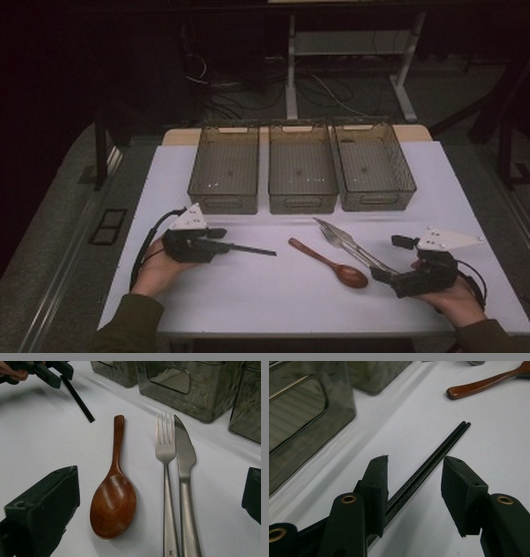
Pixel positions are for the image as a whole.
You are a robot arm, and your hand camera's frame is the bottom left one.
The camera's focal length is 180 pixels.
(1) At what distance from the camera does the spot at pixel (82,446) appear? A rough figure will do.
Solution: about 243 mm
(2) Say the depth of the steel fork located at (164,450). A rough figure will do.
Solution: about 207 mm
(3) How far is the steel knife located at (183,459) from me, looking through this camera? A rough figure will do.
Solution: about 191 mm
